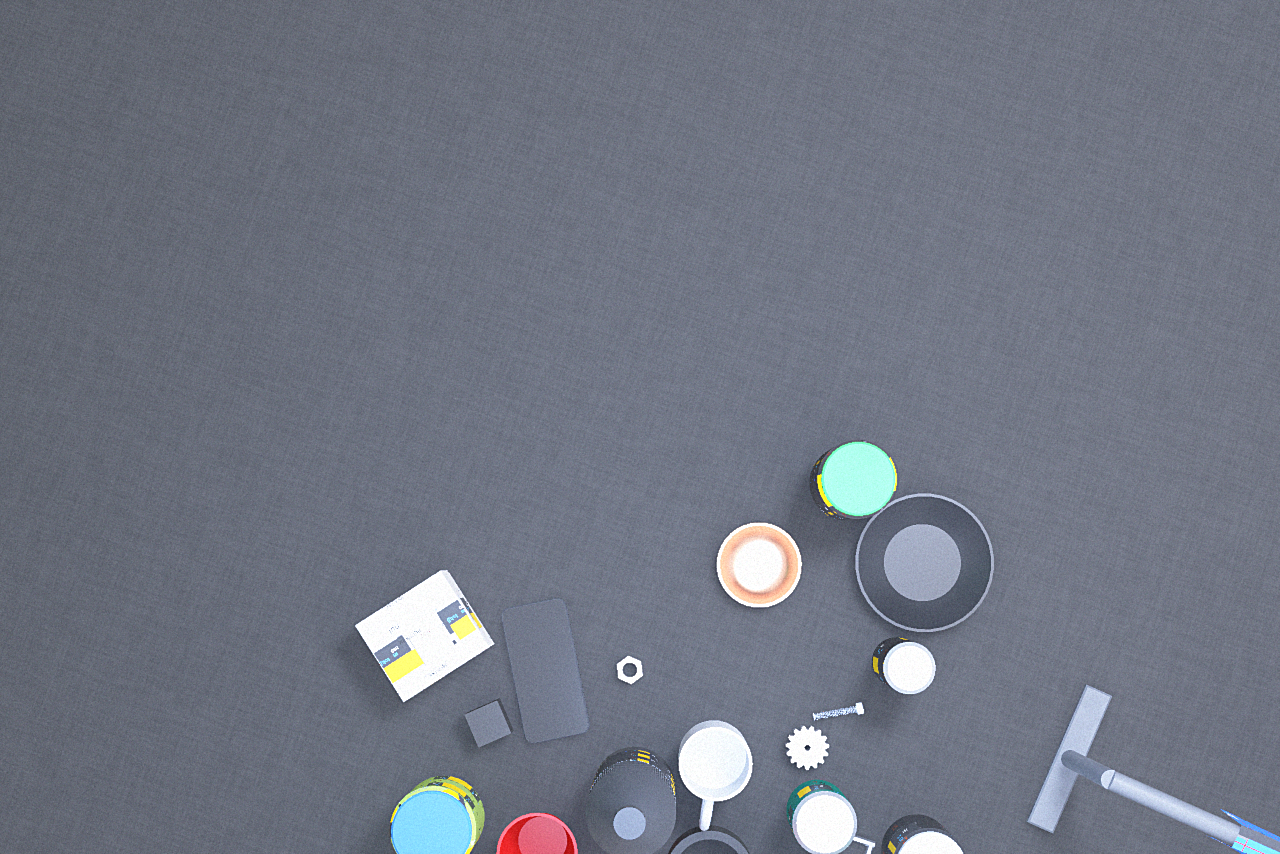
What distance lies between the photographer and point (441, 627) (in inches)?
90.17

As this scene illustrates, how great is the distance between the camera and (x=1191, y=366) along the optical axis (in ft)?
7.785

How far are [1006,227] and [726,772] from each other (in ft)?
2.181

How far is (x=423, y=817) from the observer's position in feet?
7.301

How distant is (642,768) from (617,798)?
6.0cm

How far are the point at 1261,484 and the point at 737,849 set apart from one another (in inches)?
27.13

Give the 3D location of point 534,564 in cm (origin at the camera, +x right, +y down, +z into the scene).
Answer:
(-11.4, 14.9, 236.9)

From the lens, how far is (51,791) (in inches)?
92.94

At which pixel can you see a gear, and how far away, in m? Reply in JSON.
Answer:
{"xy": [809, 753], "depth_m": 2.333}

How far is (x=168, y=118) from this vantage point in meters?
2.401

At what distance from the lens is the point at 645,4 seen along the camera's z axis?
7.883 ft

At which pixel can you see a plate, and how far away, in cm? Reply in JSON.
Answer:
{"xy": [924, 562], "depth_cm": 236.0}

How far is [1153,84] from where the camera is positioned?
2391 millimetres

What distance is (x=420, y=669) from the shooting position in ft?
7.506

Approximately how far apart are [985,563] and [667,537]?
0.343 m

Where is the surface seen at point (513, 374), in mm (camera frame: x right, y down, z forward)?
(-138, -57, 2381)

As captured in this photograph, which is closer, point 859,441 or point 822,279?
point 859,441
